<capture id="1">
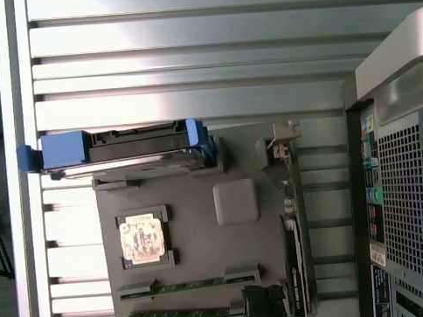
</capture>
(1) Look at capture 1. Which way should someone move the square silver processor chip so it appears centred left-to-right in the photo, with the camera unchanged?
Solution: right
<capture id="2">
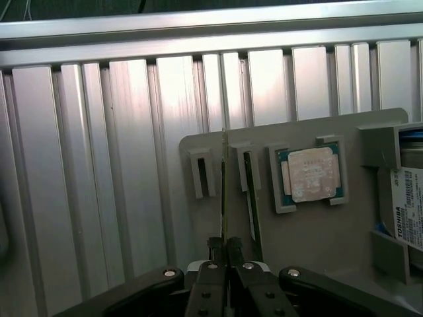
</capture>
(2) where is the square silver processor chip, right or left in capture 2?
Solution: right
